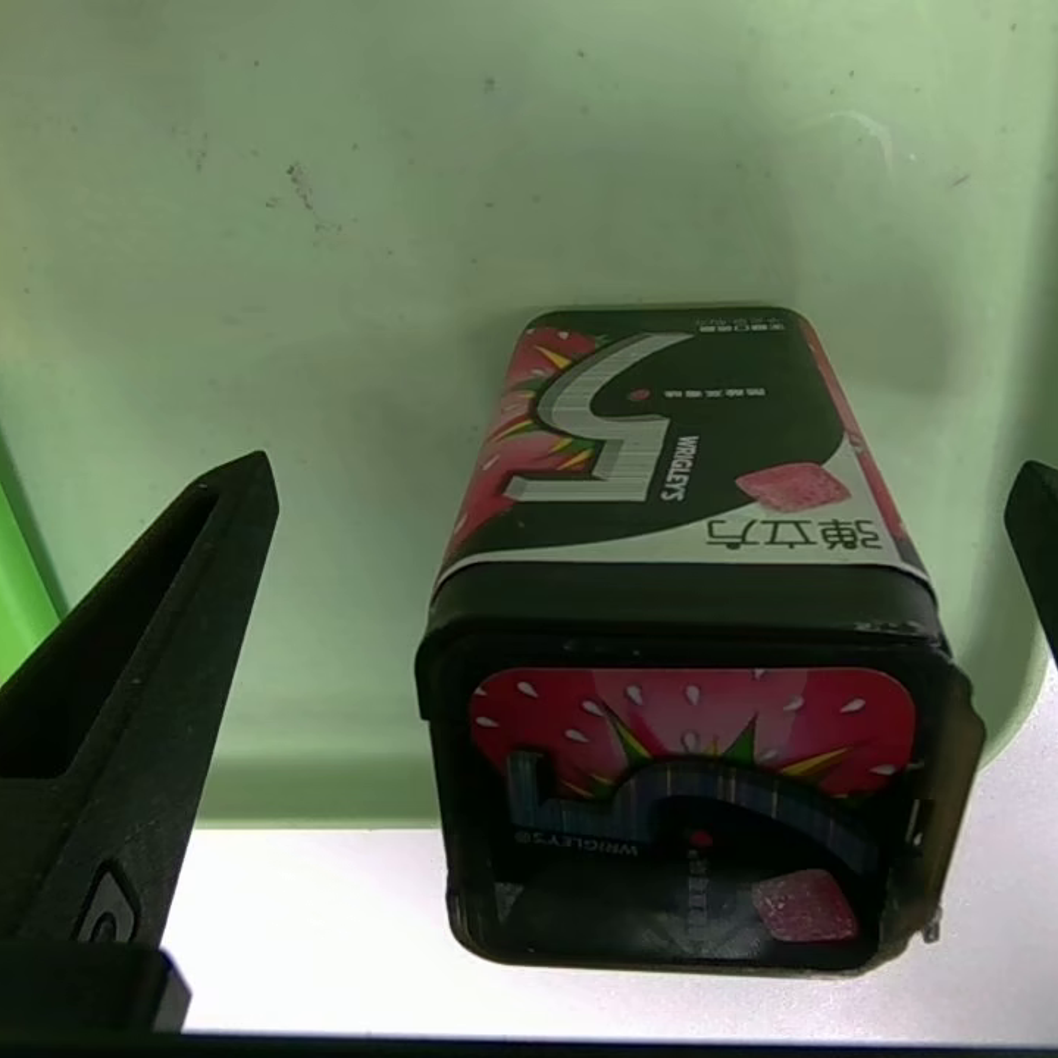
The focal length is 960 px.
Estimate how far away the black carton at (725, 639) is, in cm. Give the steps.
Actual size ≈ 3.9 cm
Edges: (422, 639), (947, 639)
Size in the image = 947 - 422 = 525 px
Distance from the camera = focal length · actual size / size in the image = 960 · 3.9 / 525 = 7.1 cm
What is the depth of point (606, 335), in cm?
13.0
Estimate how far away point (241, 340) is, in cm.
14.8
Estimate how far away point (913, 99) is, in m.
0.125
